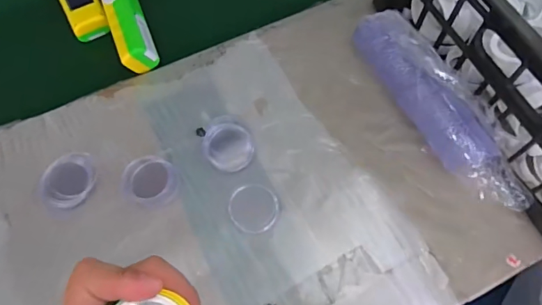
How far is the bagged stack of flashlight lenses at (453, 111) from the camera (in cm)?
42.9
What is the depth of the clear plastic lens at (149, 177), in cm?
41.8
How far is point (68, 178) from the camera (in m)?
0.413
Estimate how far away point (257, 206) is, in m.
0.410
